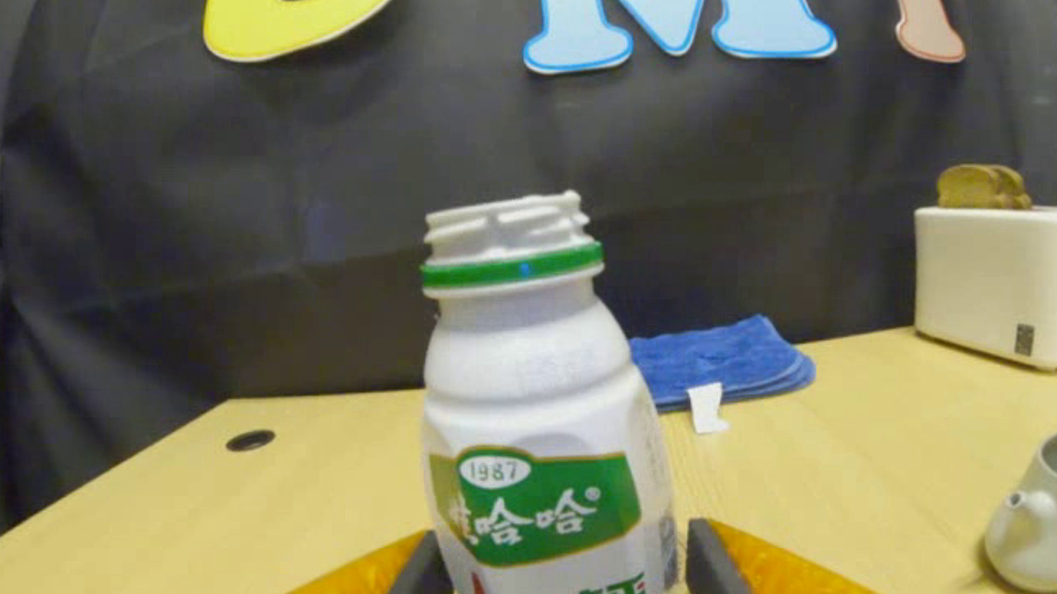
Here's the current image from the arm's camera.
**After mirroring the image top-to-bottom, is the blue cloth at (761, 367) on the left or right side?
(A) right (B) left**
(A) right

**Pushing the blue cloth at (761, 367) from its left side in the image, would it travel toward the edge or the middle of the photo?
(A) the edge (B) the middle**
(A) the edge

